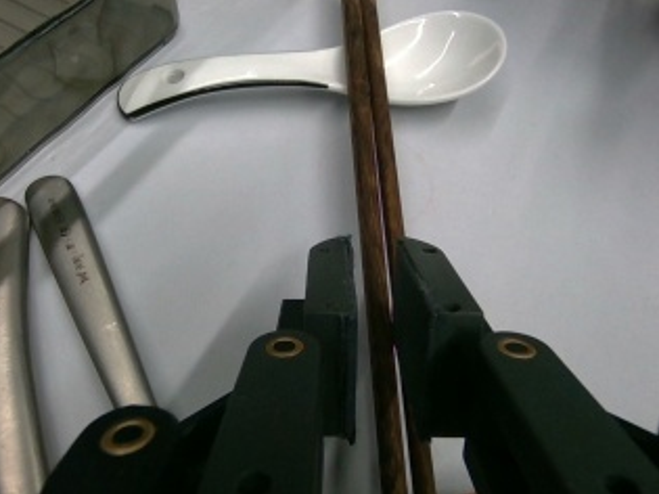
For this image, determine the depth of pixel column 21, row 254. It's 12 centimetres away.
What distance separates pixel column 450, row 237 from pixel column 206, row 86? 9 centimetres or so.
please estimate depth for pixel column 417, row 30 Depth: 17 centimetres.
Along the viewing direction, how far away is pixel column 174, row 222? Looks like 14 centimetres.
Relative to the camera, is pixel column 206, row 86 farther off than pixel column 614, row 390? Return a boolean. True
